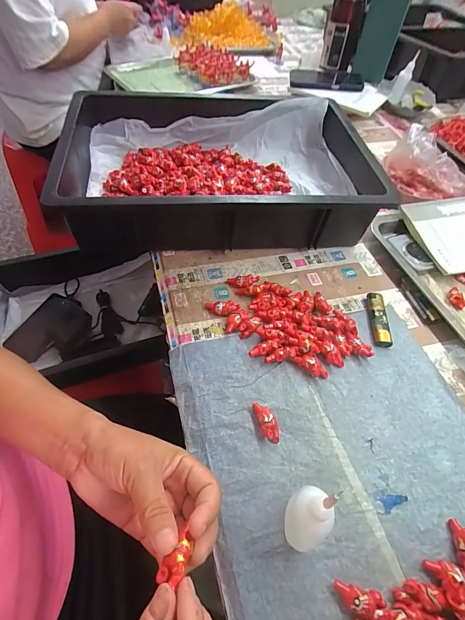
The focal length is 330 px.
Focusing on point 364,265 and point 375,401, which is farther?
point 364,265

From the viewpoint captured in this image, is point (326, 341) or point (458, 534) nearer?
point (458, 534)

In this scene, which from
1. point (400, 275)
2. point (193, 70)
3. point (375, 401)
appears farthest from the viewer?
point (193, 70)

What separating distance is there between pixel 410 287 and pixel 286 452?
29.7 cm

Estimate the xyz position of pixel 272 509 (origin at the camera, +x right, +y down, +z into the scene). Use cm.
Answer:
(3.6, 18.0, 28.6)

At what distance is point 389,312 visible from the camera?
1.458 ft

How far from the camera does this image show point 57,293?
0.748m

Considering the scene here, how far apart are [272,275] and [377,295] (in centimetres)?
13.9

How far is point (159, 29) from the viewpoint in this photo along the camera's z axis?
117.8 cm

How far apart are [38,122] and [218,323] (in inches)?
42.17

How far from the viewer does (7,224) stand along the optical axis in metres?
1.606

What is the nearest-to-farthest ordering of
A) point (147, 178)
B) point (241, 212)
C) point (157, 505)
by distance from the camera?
point (157, 505), point (241, 212), point (147, 178)

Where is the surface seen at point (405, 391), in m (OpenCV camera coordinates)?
(0.193, 0.094, 0.374)

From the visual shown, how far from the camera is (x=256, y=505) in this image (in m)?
0.286

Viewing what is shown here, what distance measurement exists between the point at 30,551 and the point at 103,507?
0.367 ft

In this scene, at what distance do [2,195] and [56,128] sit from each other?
0.986 meters

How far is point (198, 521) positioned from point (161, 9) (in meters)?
1.728

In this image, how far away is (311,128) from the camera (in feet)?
2.103

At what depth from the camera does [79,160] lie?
1.718ft

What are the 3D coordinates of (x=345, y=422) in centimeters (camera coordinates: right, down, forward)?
(11.8, 11.9, 34.4)

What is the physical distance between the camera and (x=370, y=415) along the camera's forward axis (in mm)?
352

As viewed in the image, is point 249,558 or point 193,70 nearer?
point 249,558

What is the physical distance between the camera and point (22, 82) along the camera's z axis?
3.374 feet
